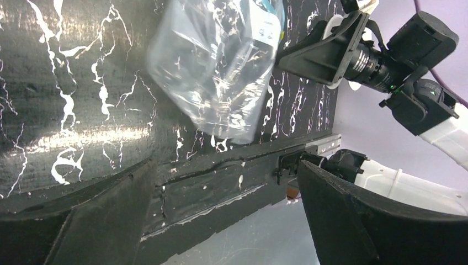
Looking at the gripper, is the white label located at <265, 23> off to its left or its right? right
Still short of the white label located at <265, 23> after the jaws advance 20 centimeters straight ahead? yes
